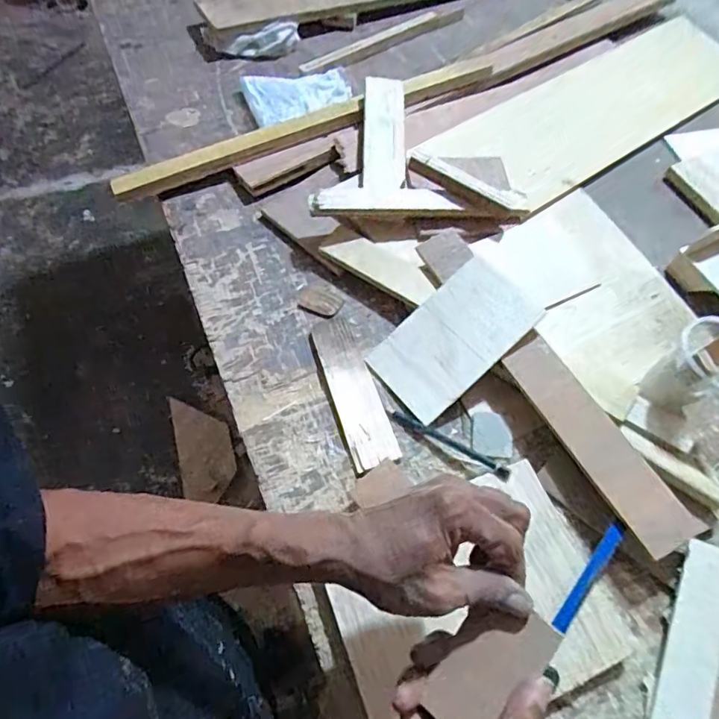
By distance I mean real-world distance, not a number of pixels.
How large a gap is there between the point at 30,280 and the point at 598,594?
1.971 metres

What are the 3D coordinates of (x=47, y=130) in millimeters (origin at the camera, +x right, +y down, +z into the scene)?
(-1385, -1014, 2285)

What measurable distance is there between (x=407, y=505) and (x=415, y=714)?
0.401ft

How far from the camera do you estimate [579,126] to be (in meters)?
0.723

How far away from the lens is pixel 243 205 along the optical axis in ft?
2.179

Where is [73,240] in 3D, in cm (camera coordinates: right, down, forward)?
(-104.9, -43.6, 188.8)

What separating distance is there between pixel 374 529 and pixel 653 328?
17.78 inches

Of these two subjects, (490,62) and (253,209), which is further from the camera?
(490,62)

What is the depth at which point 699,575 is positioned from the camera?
0.436m

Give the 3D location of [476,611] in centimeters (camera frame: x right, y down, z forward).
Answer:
(7.2, 15.5, 31.6)

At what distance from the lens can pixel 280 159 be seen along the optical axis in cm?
68.0

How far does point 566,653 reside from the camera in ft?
1.314

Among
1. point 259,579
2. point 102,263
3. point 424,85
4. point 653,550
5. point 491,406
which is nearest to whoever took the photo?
point 259,579

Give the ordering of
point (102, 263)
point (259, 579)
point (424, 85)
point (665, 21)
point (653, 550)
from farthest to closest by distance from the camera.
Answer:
point (102, 263)
point (665, 21)
point (424, 85)
point (653, 550)
point (259, 579)

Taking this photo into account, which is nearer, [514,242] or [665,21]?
[514,242]

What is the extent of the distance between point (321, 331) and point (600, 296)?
329 millimetres

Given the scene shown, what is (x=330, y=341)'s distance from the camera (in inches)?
21.58

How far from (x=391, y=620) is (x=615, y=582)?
0.666 ft

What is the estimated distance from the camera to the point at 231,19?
83.5 centimetres

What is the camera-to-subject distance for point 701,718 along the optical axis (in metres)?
0.389

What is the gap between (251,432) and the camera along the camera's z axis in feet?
1.655

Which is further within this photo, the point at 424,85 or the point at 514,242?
the point at 424,85

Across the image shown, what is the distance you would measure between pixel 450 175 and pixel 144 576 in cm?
50.7
